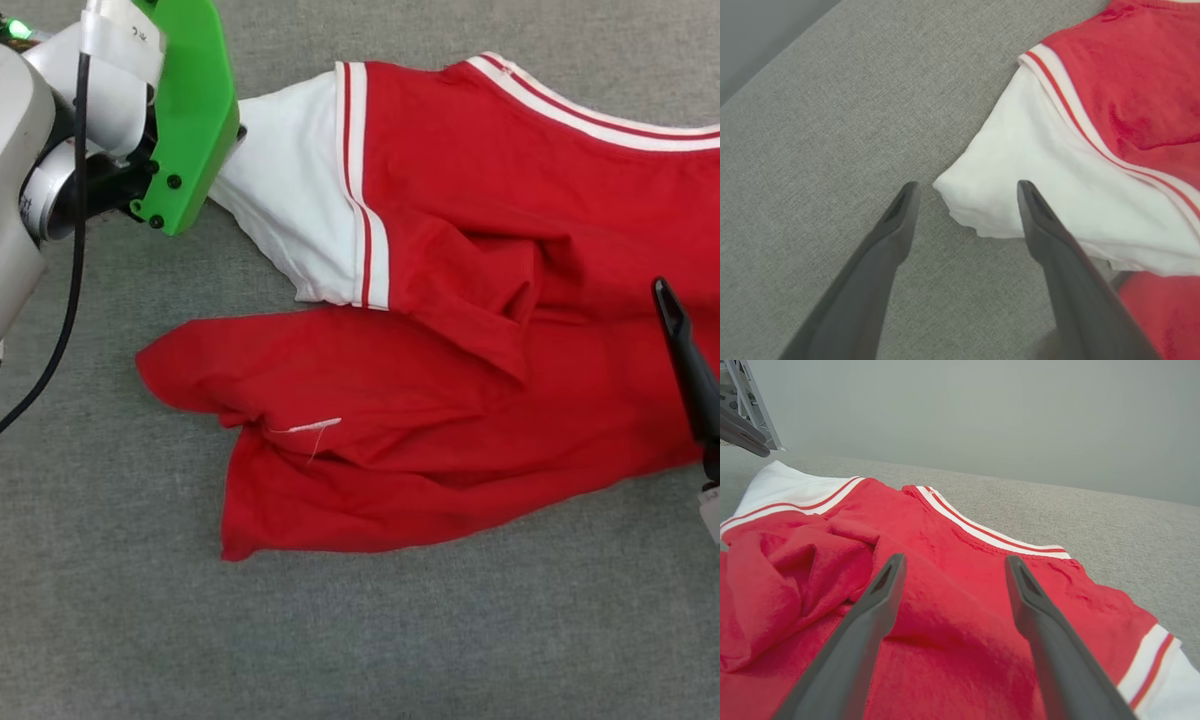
Distance (the surface at 1128,563, the surface at 935,528)	0.157 meters
true distance the surface at 883,419 to the surface at 949,419	0.149 meters
distance from camera to the surface at 969,396	0.437 meters
the surface at 883,419 vs the surface at 1128,563 farther	the surface at 883,419
the surface at 1058,591 distance to camera	0.172 meters
the surface at 969,396 to the surface at 1171,407 straight line	0.309 meters
